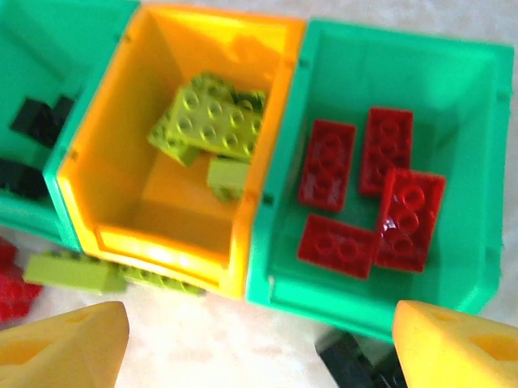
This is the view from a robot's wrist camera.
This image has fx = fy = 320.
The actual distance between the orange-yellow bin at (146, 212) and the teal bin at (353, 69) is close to 0.190m.
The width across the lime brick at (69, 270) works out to 0.026m.
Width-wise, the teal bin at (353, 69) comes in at 0.119m.
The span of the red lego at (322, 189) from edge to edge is 0.032m.
